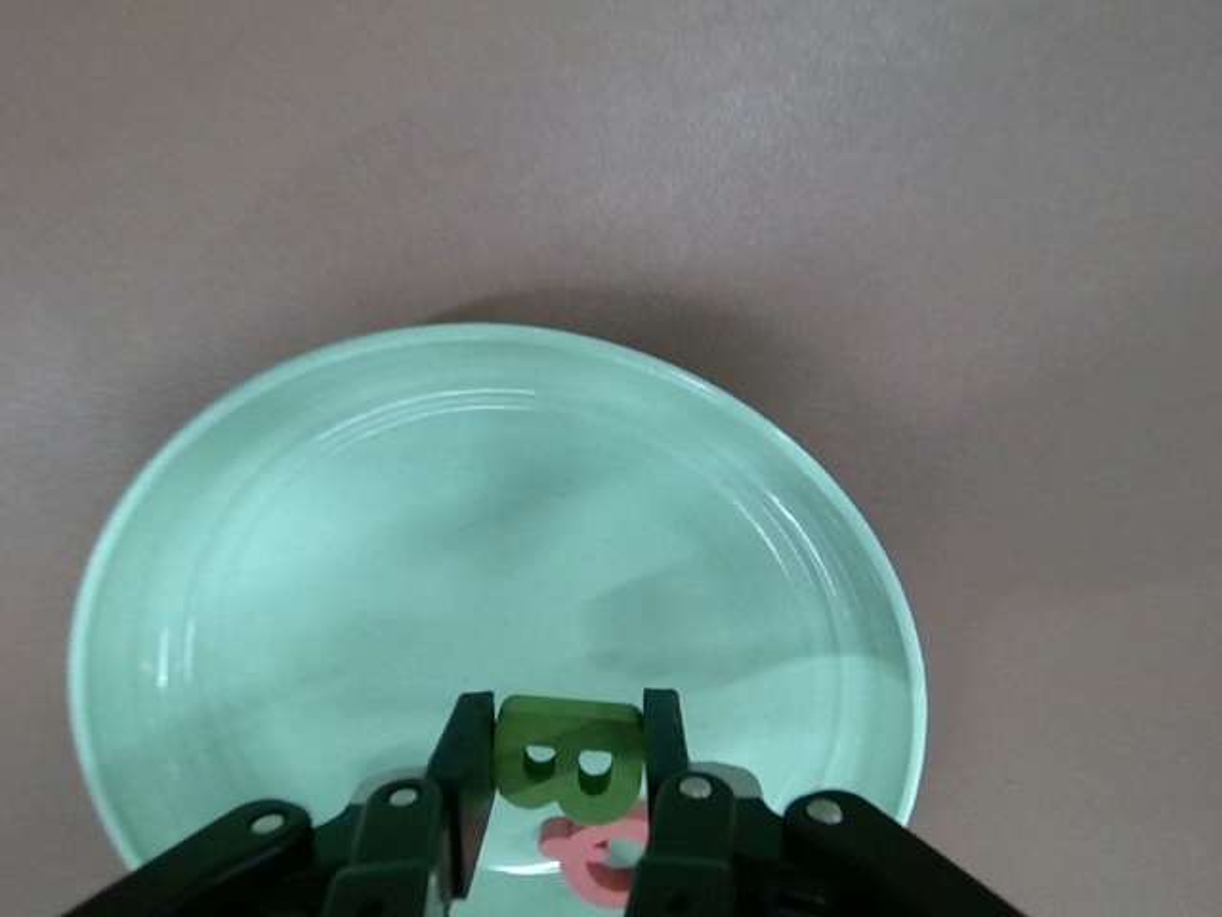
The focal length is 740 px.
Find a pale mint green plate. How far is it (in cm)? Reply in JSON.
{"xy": [417, 516], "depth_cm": 17.9}
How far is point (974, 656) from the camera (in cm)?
18.8
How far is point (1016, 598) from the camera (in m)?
0.184
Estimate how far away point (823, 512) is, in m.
0.154
